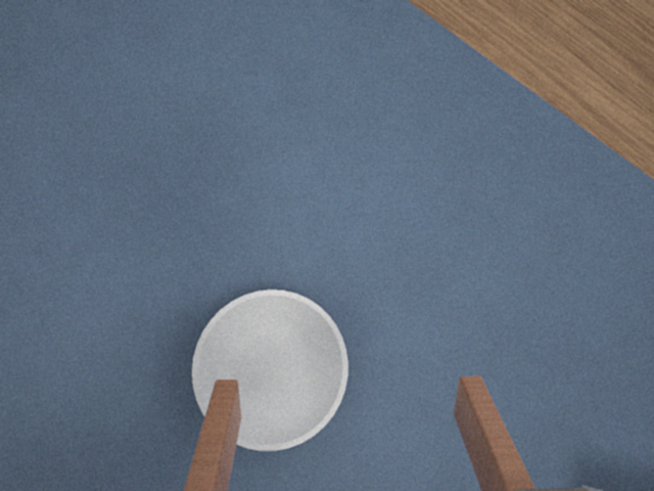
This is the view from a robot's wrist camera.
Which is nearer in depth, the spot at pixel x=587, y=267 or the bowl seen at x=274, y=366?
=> bowl seen at x=274, y=366
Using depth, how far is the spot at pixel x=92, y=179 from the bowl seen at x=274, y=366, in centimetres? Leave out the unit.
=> 15.6
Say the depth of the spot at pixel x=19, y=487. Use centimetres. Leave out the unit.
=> 23.0
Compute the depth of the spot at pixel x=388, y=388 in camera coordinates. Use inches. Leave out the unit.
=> 11.0
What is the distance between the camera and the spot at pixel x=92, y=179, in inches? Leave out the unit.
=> 10.7
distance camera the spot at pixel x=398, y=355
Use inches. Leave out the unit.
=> 11.3
